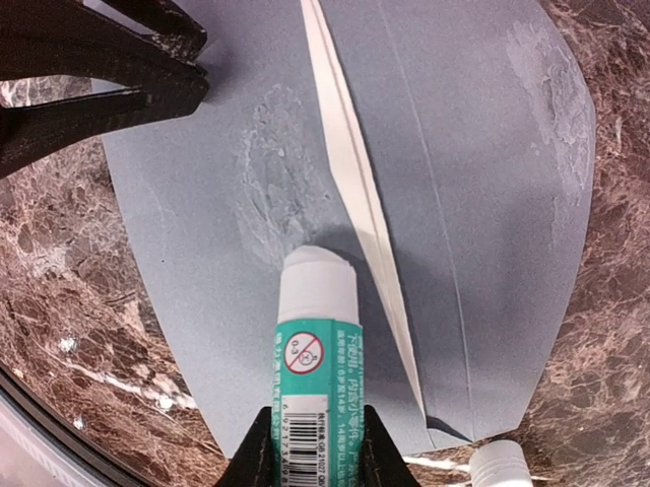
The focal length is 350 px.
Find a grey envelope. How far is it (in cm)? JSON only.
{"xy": [472, 101], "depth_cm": 8.7}
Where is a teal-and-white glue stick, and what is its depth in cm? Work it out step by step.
Pixel: (319, 339)
Edges: (274, 366), (362, 366)
Span in the image = 362 - 274 = 88 px
Real span ~ 2.1 cm
Distance = focal length * real span / span in the image = 350 * 2.1 / 88 = 8.4 cm
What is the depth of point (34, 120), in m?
0.066
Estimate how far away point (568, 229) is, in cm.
8.9
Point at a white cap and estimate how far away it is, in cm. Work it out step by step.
Pixel: (319, 281)
Edges: (281, 284), (356, 285)
Span in the image = sqrt((356 - 281)**2 + (285 - 284)**2) = 75 px
Real span ~ 2.0 cm
Distance = focal length * real span / span in the image = 350 * 2.0 / 75 = 9.3 cm
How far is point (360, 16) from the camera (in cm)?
8.7
